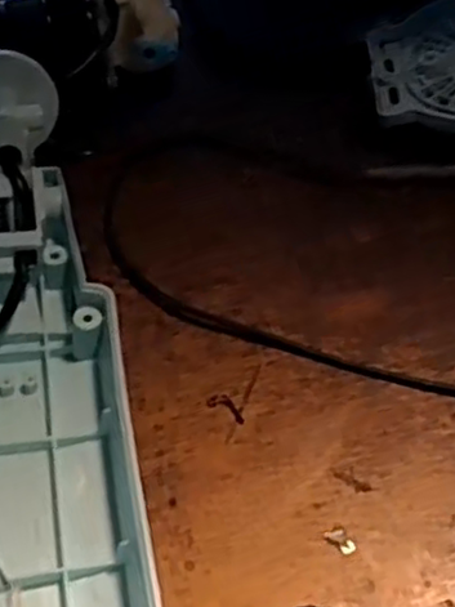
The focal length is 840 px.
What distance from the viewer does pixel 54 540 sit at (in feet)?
1.094

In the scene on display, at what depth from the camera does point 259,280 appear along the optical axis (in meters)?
0.412

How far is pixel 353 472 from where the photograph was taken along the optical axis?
1.151ft

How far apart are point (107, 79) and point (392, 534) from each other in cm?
27.9

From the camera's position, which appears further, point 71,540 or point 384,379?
point 384,379

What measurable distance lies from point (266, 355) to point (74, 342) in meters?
0.087

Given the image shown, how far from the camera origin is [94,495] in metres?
0.346

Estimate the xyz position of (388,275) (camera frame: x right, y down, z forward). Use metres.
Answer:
(0.078, -0.014, 0.406)

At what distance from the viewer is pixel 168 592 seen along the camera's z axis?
0.326 meters

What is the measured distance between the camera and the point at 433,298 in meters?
0.396

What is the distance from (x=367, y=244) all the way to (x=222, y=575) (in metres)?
0.173

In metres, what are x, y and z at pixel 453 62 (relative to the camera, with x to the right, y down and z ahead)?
(0.130, -0.138, 0.462)

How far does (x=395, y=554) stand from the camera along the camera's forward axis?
13.00 inches

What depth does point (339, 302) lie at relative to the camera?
39.9 cm

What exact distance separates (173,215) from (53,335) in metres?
0.094

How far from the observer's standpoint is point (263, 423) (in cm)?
36.6

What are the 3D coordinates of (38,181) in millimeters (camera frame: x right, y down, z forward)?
(-92, -60, 406)

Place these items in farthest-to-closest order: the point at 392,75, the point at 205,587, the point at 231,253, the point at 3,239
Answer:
1. the point at 392,75
2. the point at 231,253
3. the point at 3,239
4. the point at 205,587

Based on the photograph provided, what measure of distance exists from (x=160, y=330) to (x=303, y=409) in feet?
0.254

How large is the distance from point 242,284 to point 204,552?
0.129 metres

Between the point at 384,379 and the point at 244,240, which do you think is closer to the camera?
the point at 384,379

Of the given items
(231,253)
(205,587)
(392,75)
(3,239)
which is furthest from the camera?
(392,75)

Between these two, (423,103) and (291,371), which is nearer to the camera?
(291,371)
